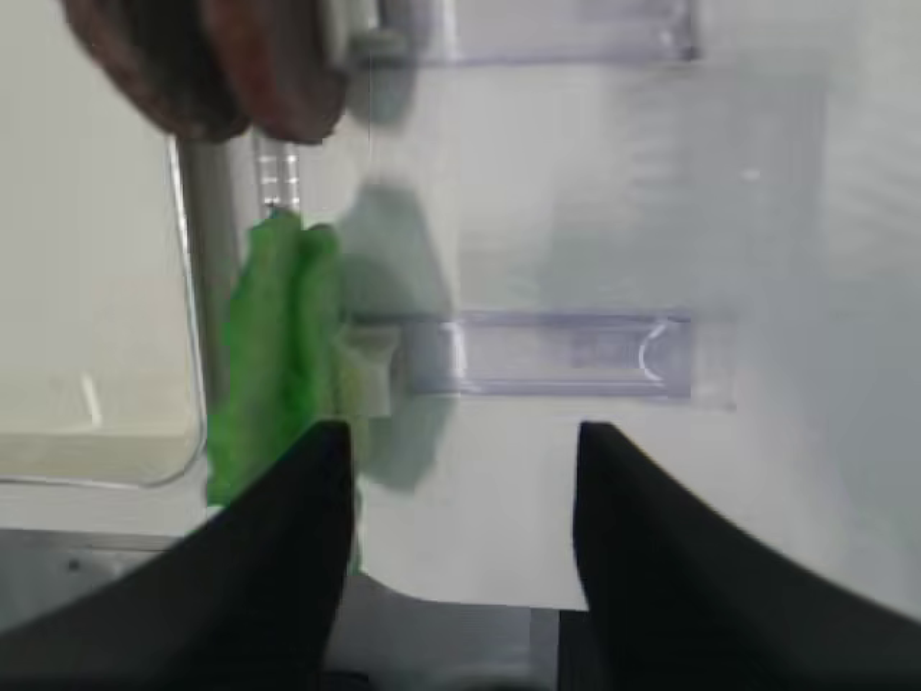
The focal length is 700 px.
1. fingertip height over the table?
The drop is 15 cm.
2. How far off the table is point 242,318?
It's 10 cm up.
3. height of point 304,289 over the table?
It's 7 cm up.
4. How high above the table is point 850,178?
Its height is 0 cm.
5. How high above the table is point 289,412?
It's 8 cm up.
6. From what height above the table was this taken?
It's 26 cm up.
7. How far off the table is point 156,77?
It's 7 cm up.
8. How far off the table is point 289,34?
Its height is 6 cm.
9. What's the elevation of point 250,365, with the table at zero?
It's 10 cm up.
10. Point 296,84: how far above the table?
It's 6 cm up.
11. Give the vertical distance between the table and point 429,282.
Its height is 0 cm.
